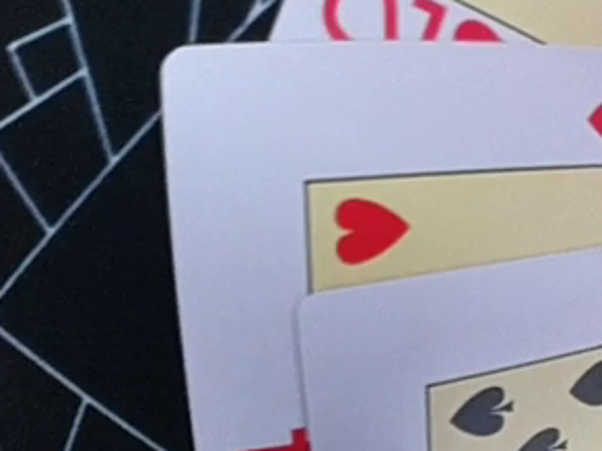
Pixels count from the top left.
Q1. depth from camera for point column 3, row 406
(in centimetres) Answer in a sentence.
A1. The depth is 8.1 cm.

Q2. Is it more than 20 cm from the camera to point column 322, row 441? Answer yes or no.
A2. No

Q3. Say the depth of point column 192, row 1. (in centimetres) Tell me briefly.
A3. About 7.7 cm.

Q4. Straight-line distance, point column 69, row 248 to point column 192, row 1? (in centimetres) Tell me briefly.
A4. About 3.2 cm.

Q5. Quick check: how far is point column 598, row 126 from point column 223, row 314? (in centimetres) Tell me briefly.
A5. Close to 5.6 cm.

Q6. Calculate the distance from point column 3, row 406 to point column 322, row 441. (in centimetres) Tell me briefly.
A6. About 4.2 cm, straight-line.

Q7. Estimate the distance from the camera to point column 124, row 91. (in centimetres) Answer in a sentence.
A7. Its depth is about 7.8 cm.

